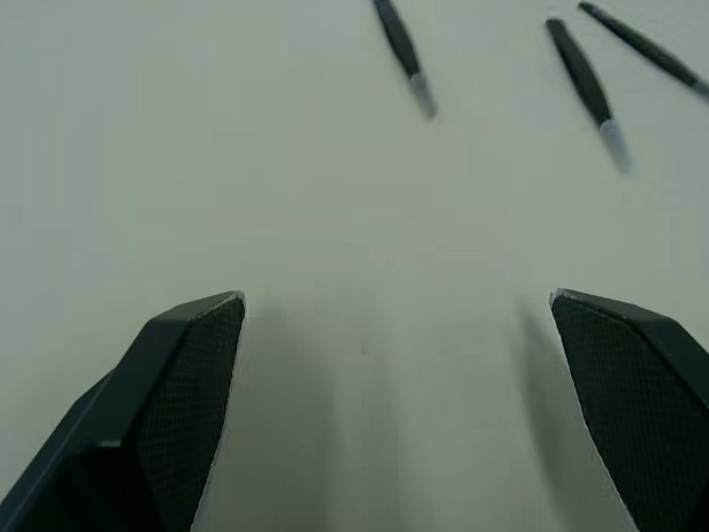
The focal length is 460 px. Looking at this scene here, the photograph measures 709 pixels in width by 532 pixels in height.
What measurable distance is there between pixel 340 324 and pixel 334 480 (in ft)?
0.114

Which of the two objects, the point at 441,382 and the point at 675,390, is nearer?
the point at 675,390

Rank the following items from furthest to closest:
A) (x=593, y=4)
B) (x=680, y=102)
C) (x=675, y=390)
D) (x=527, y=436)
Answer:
1. (x=593, y=4)
2. (x=680, y=102)
3. (x=527, y=436)
4. (x=675, y=390)

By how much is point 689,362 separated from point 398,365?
2.27 inches

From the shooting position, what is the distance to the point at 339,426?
98mm

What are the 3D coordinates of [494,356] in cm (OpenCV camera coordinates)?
(3.3, 2.1, 10.7)

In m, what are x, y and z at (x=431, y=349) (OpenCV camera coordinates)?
(0.018, 0.020, 0.108)

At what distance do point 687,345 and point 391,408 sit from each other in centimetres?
5.7

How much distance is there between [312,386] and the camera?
4.06 inches

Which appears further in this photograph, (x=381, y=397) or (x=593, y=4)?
(x=593, y=4)

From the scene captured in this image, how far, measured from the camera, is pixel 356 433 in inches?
3.85

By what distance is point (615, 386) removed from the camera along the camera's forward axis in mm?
76

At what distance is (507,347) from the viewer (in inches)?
4.26

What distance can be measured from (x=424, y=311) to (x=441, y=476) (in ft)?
0.123

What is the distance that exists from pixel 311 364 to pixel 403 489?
0.033 metres

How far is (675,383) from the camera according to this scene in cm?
6.2

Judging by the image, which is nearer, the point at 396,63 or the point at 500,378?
the point at 500,378

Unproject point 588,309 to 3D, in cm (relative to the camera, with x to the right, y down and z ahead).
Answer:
(4.4, 0.8, 8.5)

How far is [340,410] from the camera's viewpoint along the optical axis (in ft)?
0.330

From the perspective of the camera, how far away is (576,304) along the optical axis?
0.089 meters

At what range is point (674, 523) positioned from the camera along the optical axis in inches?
2.51

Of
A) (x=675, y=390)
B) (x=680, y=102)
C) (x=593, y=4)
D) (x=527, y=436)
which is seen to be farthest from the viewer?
(x=593, y=4)
